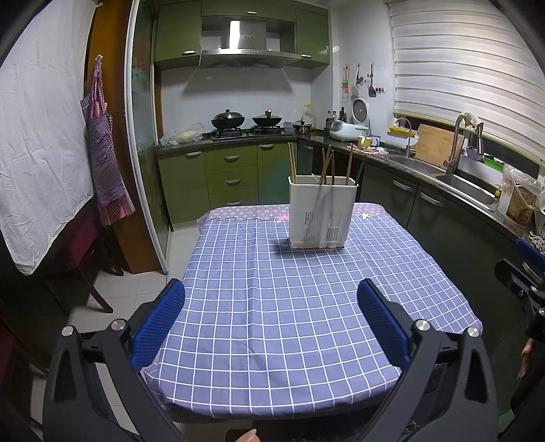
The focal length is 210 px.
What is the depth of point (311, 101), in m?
2.228
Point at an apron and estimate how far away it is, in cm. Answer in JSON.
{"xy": [102, 143], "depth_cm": 80.4}
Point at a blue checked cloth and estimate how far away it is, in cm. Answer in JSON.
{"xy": [273, 323], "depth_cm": 31.1}
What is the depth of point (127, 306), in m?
1.087
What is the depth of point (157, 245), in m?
1.266
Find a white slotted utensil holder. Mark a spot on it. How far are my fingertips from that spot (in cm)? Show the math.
Where the fingertips would meet: pixel (269, 277), depth ~ 13.1 cm
White slotted utensil holder: pixel (320, 218), depth ~ 44.4 cm
Ahead = object depth - fingertip depth = 44.4 - 13.1 = 31.3 cm
Right of the fingertips ~ 10.9 cm
Down from the fingertips ~ -4.6 cm
Distance = sqrt(ahead**2 + right**2 + down**2) = sqrt(31.3**2 + 10.9**2 + (-4.6)**2) = 33.5 cm
